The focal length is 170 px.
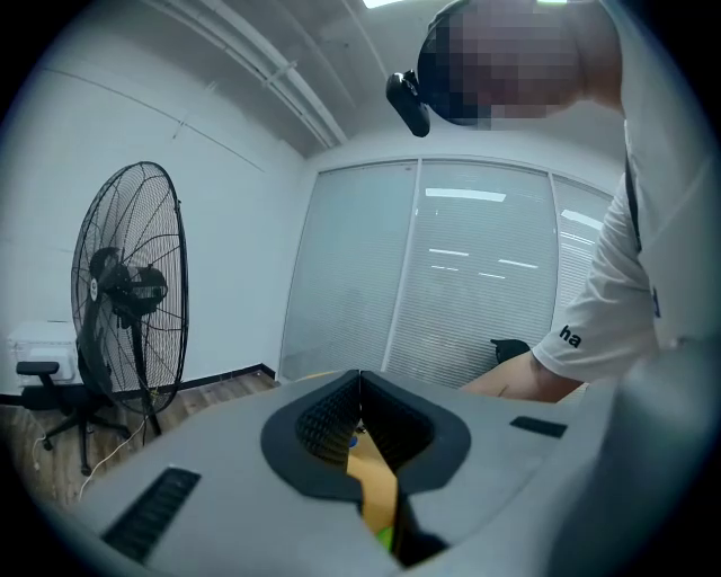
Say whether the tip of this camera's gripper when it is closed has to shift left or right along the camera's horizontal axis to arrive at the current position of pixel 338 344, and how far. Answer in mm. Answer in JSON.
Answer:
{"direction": "left", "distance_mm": 183}

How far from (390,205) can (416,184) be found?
273mm

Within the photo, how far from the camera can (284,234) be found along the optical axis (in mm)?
1660

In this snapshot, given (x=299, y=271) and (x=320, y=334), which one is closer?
(x=320, y=334)

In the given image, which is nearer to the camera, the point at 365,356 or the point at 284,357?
the point at 365,356

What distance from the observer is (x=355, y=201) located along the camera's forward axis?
141.6cm

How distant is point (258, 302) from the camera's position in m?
1.528

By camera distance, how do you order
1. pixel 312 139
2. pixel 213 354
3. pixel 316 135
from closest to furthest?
pixel 213 354
pixel 316 135
pixel 312 139

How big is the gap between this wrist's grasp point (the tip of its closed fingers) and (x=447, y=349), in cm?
115.1

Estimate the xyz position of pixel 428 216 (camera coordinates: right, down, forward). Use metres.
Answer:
(0.508, -0.525, 1.146)

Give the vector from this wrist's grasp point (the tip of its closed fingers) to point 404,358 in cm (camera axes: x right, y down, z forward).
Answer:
(32.0, 45.7, 104.2)

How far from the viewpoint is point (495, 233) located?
94.7 centimetres

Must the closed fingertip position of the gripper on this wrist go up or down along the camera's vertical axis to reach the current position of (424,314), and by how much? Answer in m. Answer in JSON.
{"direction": "down", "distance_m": 0.131}

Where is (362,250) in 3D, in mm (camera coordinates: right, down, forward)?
(22, -304, 1352)

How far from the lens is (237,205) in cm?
119.5

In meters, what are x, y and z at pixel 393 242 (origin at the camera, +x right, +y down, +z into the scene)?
(0.259, -0.343, 1.245)

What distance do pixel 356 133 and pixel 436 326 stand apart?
6.747ft

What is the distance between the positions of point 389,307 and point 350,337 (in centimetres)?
40.2

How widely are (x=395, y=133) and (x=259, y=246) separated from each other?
5.609 feet

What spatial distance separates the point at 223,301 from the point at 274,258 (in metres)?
0.638

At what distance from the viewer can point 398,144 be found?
1.276m

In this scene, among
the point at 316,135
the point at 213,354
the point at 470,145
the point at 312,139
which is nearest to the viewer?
the point at 470,145

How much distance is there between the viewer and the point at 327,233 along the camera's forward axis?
151.7cm

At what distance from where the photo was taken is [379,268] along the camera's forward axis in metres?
1.279

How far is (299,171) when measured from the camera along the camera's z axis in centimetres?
166.8

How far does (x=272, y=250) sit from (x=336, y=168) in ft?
3.489

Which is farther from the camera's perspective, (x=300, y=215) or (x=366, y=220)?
(x=300, y=215)
